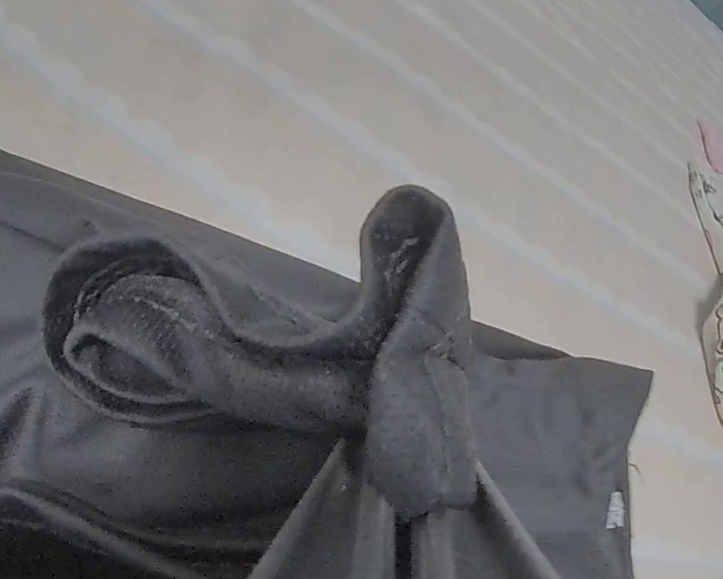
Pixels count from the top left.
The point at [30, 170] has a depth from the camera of 17.8cm.
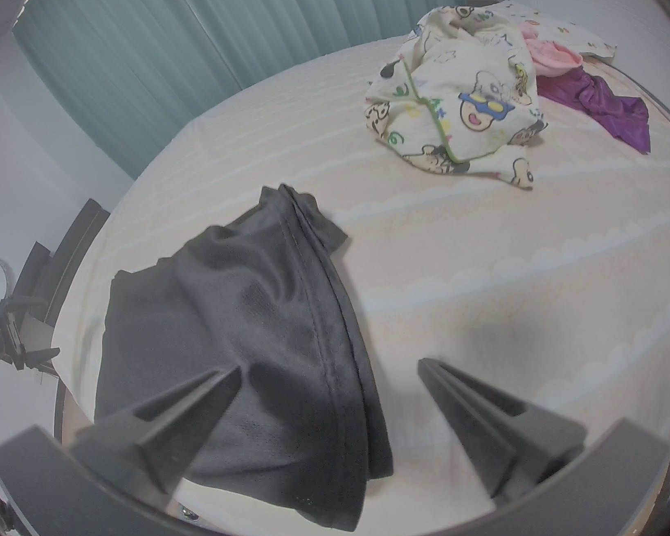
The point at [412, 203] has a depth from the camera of 15.7cm.
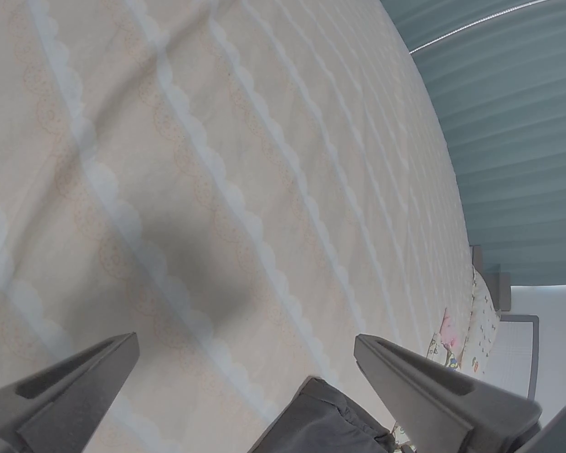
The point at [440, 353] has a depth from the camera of 50.8cm.
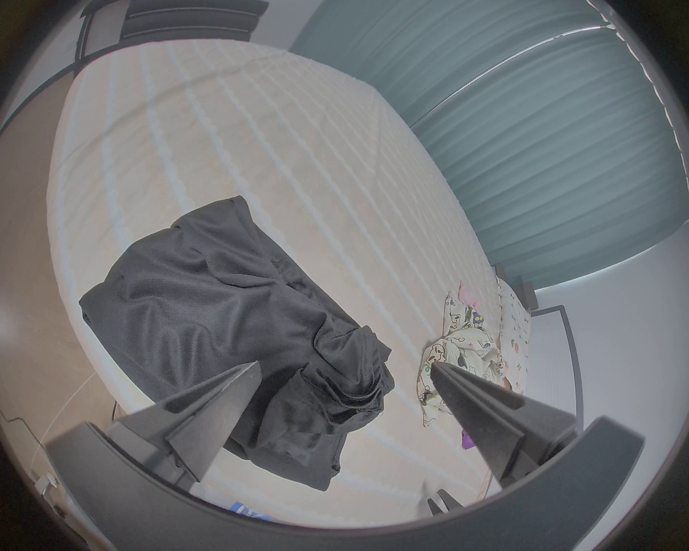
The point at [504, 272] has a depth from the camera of 135.6cm.
